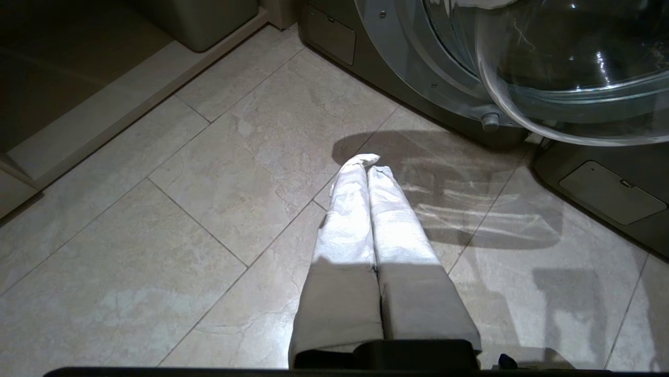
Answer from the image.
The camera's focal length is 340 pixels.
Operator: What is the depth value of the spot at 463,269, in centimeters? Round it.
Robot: 75 cm
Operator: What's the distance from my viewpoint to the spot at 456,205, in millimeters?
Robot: 821 mm
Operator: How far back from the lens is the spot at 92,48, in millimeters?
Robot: 942 mm
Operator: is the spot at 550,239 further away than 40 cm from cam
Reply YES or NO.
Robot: YES
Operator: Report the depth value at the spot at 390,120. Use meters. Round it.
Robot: 0.93 m
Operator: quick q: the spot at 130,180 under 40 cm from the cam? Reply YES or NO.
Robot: NO
